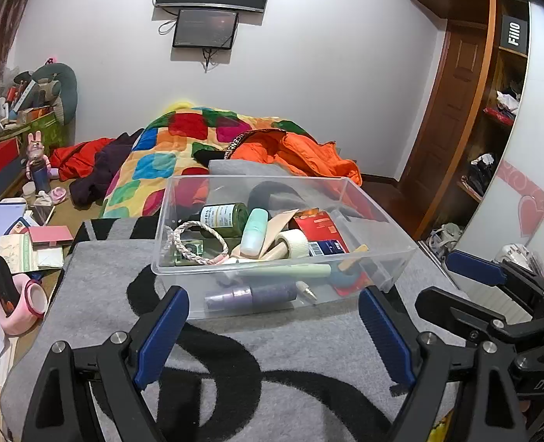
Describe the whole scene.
This is a bedroom-like space where an open, see-through container full of assorted items rests on a bed with grey and black patterned bedding. Colourful fabrics are piled behind it, and cluttered surfaces line the left side. A screen is mounted on the pale back wall, and a wooden door and shelves are on the right.

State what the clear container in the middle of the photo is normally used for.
It is normally used for storing and holding small items together.

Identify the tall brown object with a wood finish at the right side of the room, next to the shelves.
It is a wooden door.

How far does the grey blanket at (x=274, y=381) lie from the point of view of this shot? I need it in cm. Just the number.
15.9

